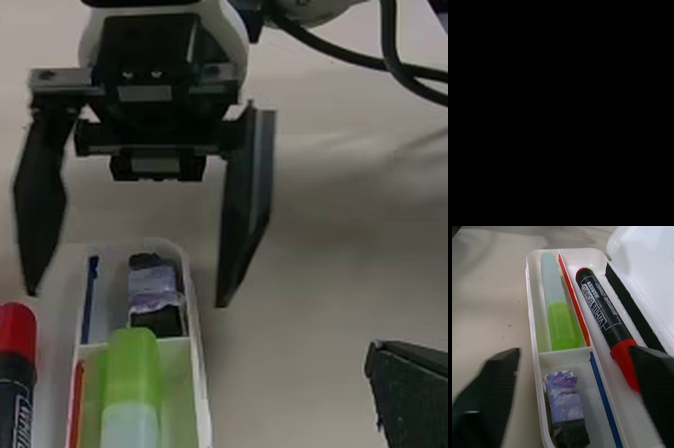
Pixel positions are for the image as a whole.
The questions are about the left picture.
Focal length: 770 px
Can you measure the small dark block at (151, 292) to the spot at (437, 335)? A rough figure will do. Answer in a sentence.
A string stretched from the small dark block at (151, 292) to the spot at (437, 335) would measure 4 inches.
Seen from the camera, which is farther off, the spot at (378, 199) or the small dark block at (151, 292)? Answer in a sentence.
Between the spot at (378, 199) and the small dark block at (151, 292), the greater distance from the camera belongs to the spot at (378, 199).
Give the 3D distance separating the spot at (378, 199) and the spot at (433, 258). A rough figure will do. Answer in a sentence.
The spot at (378, 199) and the spot at (433, 258) sit about 2 inches from each other.
